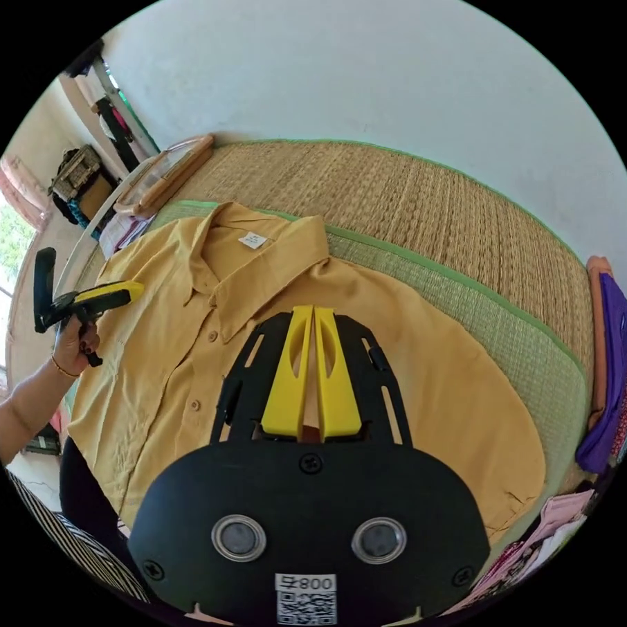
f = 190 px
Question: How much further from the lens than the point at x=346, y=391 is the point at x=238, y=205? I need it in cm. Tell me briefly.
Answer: Just about 19.0 centimetres.

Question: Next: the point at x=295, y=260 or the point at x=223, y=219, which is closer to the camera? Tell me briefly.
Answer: The point at x=295, y=260 is in front.

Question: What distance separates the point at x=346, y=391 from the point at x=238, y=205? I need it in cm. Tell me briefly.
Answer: About 30.2 centimetres, straight-line.

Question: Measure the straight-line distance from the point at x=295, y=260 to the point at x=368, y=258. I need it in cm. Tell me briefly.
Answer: The distance is about 8.2 centimetres.

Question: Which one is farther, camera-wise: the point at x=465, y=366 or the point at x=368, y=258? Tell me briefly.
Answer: It's the point at x=368, y=258.

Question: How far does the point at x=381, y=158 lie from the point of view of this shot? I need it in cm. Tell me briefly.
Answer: Looks like 26.3 centimetres.

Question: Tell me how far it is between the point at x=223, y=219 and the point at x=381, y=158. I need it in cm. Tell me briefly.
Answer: roughly 28.6 centimetres

